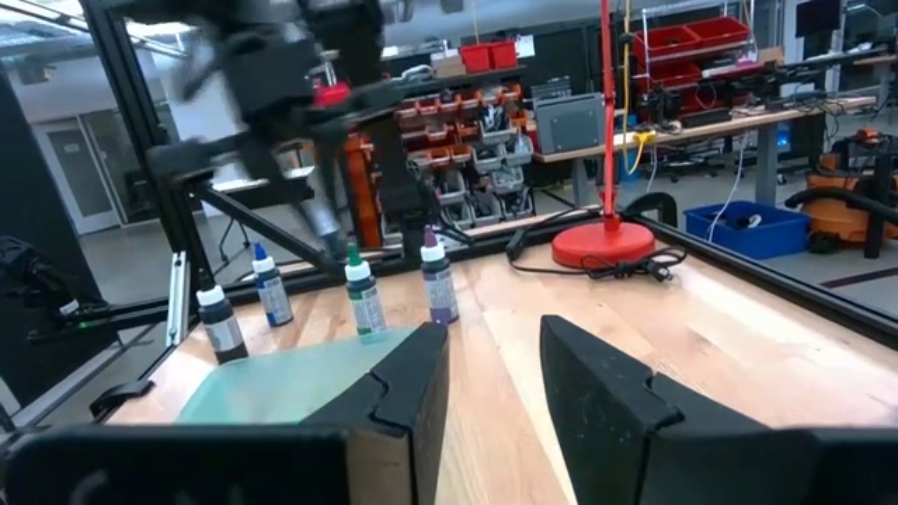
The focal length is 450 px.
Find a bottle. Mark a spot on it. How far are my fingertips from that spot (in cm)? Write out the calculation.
Where the fingertips would meet: pixel (495, 331), depth ~ 10.9 cm
Bottle: pixel (270, 285), depth ~ 60.3 cm
Ahead = object depth - fingertip depth = 60.3 - 10.9 = 49.4 cm
Right of the fingertips ~ -25.2 cm
Down from the fingertips ~ 2.3 cm
Total distance = sqrt(ahead**2 + right**2 + down**2) = sqrt(49.4**2 + (-25.2)**2 + 2.3**2) = 55.5 cm
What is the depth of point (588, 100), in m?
2.172
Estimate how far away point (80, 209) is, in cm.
430.9
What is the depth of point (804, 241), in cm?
229.1
